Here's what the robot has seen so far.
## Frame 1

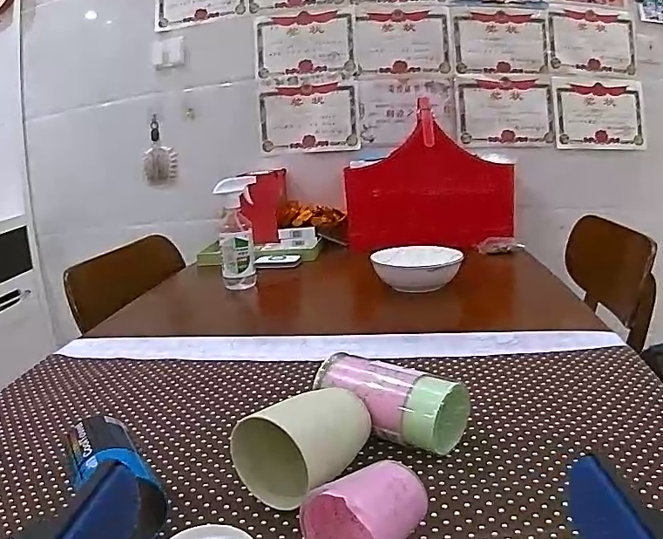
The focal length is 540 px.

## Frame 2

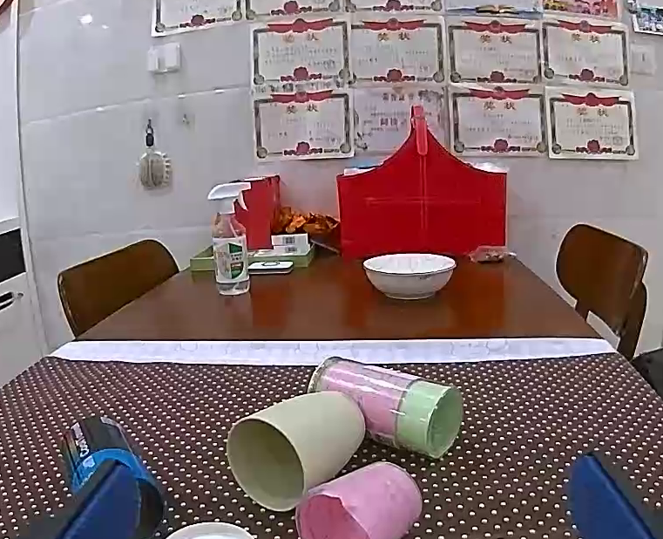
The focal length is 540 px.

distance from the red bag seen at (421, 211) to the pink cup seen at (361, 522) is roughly 1.04 meters
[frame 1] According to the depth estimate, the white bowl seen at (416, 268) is 0.90 meters from the camera.
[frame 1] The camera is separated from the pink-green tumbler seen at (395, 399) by 0.44 meters.
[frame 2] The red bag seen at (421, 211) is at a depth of 1.28 meters.
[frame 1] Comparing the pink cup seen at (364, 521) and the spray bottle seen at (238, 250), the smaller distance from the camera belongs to the pink cup.
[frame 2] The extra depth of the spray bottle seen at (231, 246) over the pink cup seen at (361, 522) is 0.73 meters.
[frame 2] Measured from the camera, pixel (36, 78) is 1.52 meters away.
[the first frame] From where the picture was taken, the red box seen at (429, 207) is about 1.27 meters away.
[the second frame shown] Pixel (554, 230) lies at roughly 1.45 meters from the camera.
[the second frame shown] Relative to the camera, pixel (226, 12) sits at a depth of 1.42 meters.
